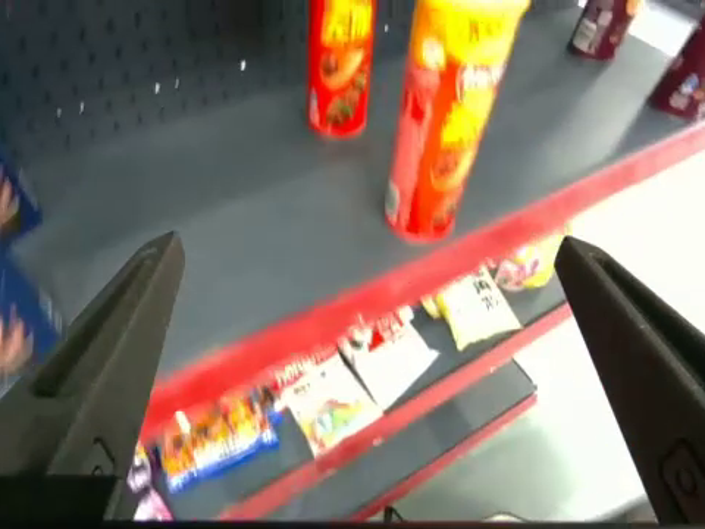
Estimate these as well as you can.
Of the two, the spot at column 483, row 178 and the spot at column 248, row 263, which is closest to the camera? the spot at column 248, row 263
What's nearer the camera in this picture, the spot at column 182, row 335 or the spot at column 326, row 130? the spot at column 182, row 335
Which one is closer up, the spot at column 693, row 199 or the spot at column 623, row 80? the spot at column 623, row 80
